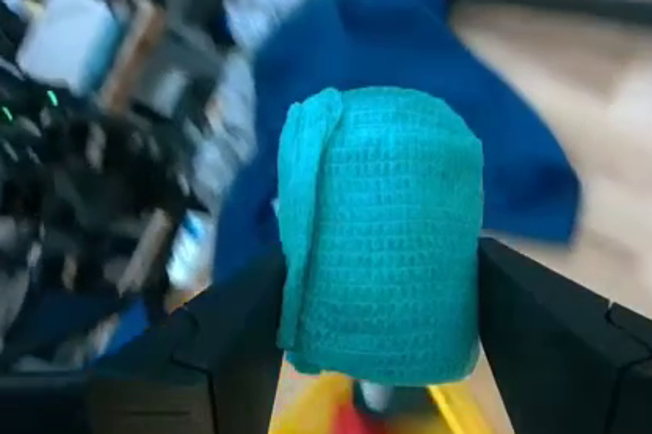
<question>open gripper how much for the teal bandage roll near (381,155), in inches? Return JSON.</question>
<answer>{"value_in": 1.6}</answer>
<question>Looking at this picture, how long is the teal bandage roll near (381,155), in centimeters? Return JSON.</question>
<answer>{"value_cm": 6.1}</answer>
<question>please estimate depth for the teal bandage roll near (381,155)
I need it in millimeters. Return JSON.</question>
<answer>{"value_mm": 103}</answer>
